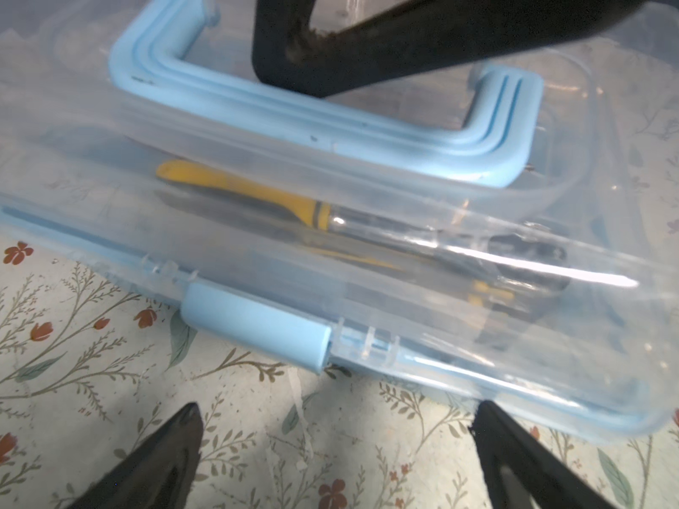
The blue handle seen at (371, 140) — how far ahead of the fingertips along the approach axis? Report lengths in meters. about 0.024 m
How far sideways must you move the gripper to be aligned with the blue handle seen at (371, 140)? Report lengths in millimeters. right 10 mm
